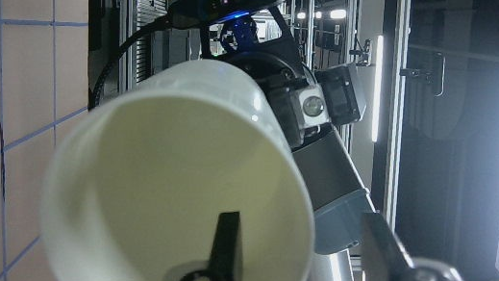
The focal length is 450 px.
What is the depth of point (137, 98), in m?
0.144
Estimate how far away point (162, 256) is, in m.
0.179
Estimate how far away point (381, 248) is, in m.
0.126
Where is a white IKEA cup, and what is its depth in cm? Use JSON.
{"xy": [188, 148], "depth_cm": 19.4}
